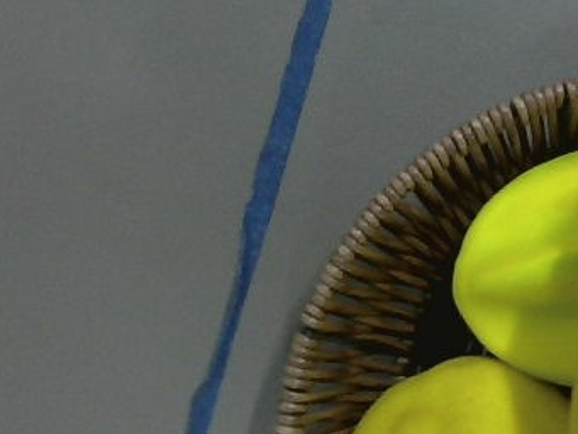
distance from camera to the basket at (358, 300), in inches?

It's about 9.9 in away.

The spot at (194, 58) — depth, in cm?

28.4 cm.

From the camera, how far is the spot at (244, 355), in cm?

It's 28.8 cm away.

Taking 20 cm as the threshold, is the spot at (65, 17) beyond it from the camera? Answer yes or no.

Yes

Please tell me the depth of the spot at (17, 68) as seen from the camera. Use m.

0.289 m.

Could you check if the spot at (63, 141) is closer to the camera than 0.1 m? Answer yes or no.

No

